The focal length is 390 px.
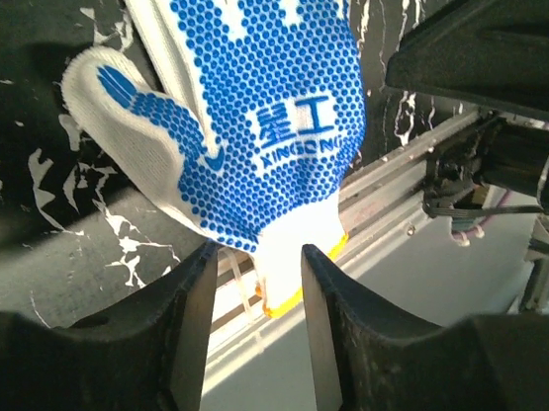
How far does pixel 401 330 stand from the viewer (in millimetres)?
68

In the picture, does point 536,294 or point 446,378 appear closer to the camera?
point 446,378

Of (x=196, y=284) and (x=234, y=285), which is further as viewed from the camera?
(x=234, y=285)

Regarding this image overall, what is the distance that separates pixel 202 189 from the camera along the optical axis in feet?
0.549

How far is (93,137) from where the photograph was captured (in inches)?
5.60

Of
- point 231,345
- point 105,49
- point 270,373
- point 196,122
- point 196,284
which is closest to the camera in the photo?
point 196,284

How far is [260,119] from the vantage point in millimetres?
178

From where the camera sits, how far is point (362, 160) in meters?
0.275

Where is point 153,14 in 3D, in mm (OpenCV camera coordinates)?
(-45, -71, 141)

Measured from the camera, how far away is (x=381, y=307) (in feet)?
0.282

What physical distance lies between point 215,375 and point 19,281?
142 mm

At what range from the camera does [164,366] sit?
0.230 ft

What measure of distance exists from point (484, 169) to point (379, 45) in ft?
0.661

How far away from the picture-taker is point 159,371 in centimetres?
6.7

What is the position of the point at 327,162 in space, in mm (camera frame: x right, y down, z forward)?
(27, -22, 196)

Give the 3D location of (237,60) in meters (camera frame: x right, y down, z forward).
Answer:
(-0.016, -0.062, 0.163)

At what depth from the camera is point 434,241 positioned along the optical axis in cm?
40.3

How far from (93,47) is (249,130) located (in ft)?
0.234

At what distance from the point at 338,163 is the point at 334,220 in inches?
1.46

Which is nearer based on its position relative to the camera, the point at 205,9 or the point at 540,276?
the point at 205,9

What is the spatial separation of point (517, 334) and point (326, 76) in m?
0.166

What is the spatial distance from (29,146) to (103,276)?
0.066 m

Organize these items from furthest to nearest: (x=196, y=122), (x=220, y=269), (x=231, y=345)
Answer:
(x=231, y=345), (x=220, y=269), (x=196, y=122)
